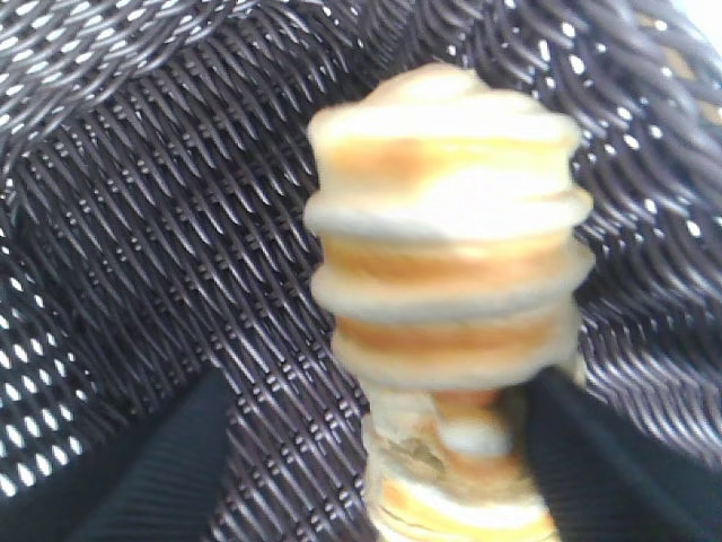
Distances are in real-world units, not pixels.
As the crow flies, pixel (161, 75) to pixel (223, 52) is 0.024 m.
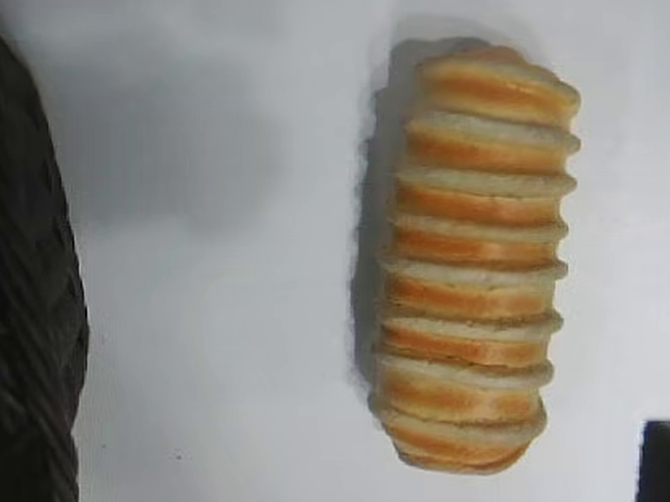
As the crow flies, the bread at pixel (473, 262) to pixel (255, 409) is 0.103 m.
